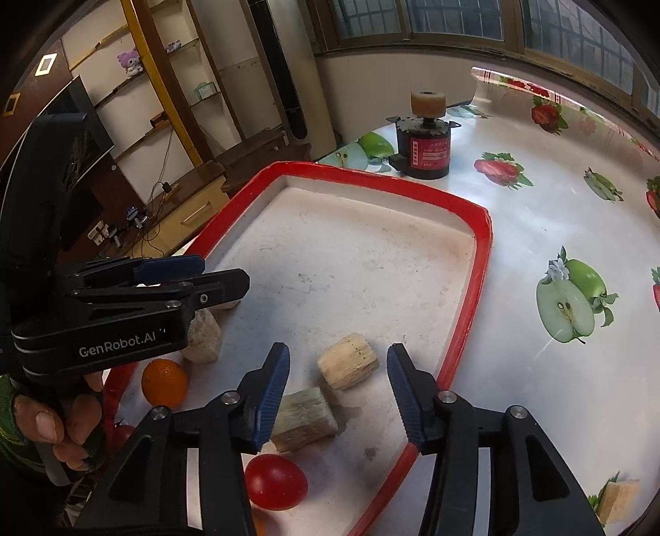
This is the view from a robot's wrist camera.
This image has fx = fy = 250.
Comparing how far the red tomato and the orange are from the camera, the nearer is the red tomato.
The pale cane chunk measures 3.0 centimeters across.
Measured in 3D, the distance from the red tomato near column 275, row 481 to the pale cane chunk near column 347, row 366 is 6.9 centimeters.
